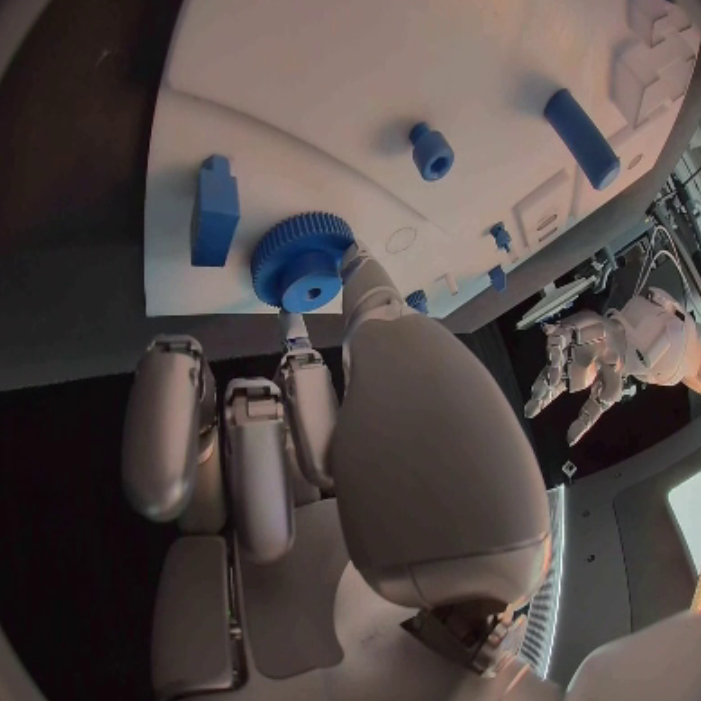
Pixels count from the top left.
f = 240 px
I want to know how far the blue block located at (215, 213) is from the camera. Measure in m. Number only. 0.059
